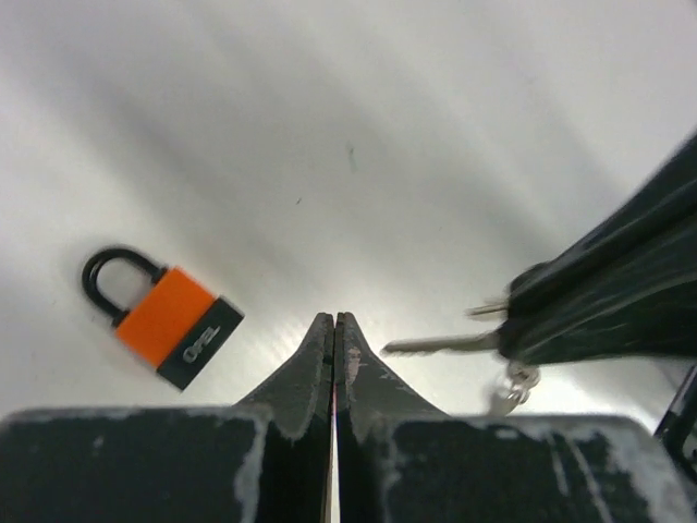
(1) If you packed items into a bag while scanning the picture left to right, would the thin key located at x=438, y=345 go in after the orange padlock?
Solution: yes
(2) If this photo were flipped top-to-bottom, on which side of centre would the orange padlock be: left or right?
Solution: left
